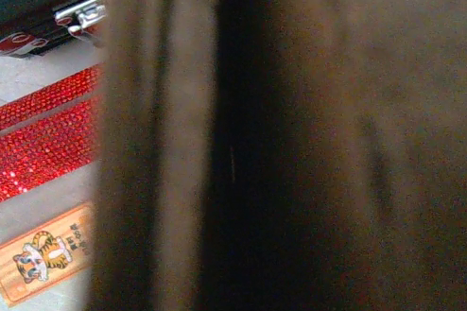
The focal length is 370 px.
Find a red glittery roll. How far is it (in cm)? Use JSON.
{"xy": [32, 140], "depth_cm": 14.6}
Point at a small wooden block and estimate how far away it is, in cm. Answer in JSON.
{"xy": [43, 257], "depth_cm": 17.3}
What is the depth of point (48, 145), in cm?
14.7
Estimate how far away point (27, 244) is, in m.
0.17
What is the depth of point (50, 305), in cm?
18.9
